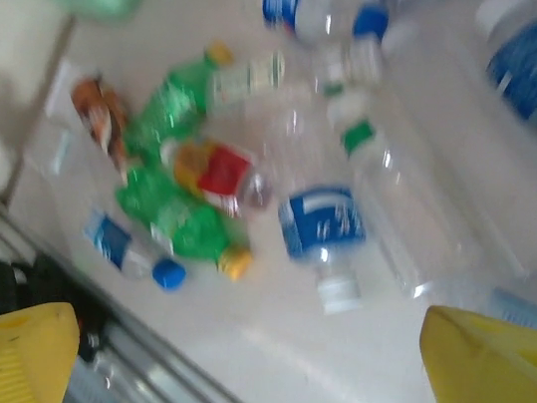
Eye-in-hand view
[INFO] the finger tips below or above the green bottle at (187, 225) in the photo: Below.
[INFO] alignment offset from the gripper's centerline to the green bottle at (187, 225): Left 6 cm, down 13 cm.
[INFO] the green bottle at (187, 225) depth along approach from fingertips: 25 cm.
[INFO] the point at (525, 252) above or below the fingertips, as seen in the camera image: Above.
